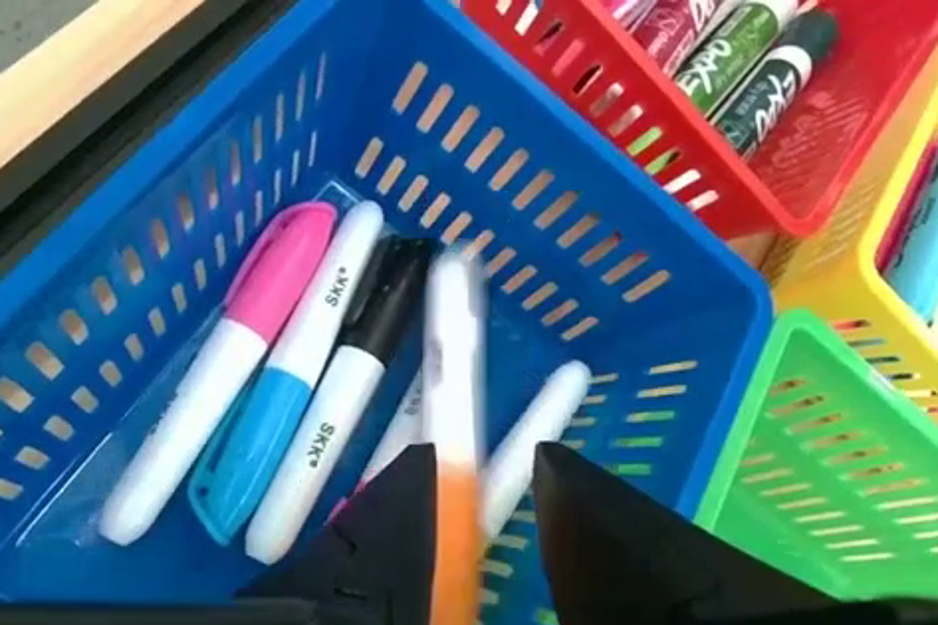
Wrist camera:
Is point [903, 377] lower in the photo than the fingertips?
No.
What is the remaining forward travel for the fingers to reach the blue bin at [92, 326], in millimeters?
Close to 11 millimeters.
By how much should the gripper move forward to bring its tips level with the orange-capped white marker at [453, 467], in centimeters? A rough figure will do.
About 2 centimeters.
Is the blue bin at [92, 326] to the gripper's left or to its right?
Left, I think.
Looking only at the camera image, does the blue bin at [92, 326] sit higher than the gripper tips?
Yes.
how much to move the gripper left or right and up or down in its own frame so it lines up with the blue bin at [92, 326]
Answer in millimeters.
You'd move 70 millimeters to the left and 23 millimeters up.
